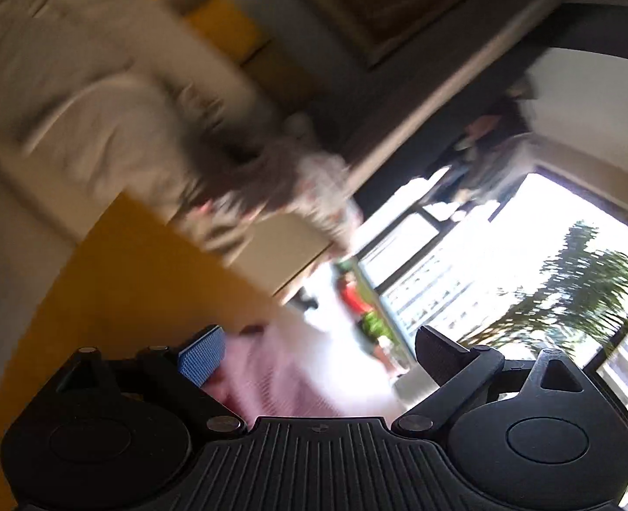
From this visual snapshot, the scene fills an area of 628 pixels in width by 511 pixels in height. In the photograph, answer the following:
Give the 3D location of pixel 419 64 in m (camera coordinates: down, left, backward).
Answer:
(-0.909, -0.501, -1.307)

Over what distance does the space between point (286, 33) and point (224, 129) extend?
0.633m

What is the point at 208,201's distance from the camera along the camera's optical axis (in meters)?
0.799

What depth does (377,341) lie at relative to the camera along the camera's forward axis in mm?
2532

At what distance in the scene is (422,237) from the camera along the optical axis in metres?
3.318

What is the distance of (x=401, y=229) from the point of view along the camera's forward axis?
11.858 ft

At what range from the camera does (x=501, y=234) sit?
2.507m

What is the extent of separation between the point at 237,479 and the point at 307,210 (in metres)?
0.817

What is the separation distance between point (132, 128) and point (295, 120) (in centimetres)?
75.0

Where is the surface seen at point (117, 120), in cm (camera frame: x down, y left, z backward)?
(-34.1, 50.6, -67.1)

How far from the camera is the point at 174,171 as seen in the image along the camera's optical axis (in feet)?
2.524

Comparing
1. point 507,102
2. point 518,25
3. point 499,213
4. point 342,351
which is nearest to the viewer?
point 342,351

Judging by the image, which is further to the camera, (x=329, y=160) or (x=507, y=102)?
(x=507, y=102)

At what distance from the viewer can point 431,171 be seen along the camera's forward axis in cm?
265.2

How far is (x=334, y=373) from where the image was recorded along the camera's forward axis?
1.557 feet

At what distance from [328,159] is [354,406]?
87.7 centimetres

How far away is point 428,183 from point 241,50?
2.533 metres

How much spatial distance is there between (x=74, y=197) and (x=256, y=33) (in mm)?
1098

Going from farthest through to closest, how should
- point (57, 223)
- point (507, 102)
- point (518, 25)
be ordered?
point (507, 102) > point (518, 25) > point (57, 223)

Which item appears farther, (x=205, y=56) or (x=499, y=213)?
(x=499, y=213)

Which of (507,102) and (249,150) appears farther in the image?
(507,102)

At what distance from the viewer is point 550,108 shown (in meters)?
2.055

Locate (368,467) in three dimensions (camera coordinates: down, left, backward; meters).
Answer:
(0.037, -0.009, -0.047)
